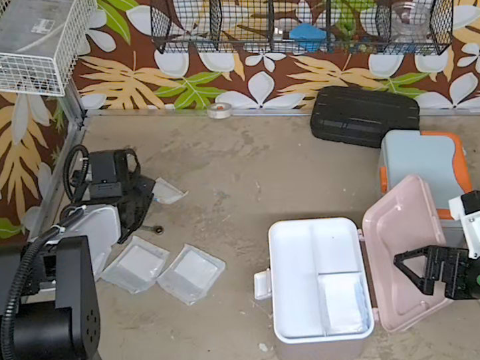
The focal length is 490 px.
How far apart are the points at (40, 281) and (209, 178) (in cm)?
58.5
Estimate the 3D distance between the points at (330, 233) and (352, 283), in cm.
10.1
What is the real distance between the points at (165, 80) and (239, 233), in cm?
43.6
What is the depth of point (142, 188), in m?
0.899
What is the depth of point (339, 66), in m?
1.166
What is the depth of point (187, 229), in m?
1.025
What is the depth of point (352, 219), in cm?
88.2
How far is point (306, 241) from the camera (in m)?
0.879
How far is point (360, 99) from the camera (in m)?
1.200
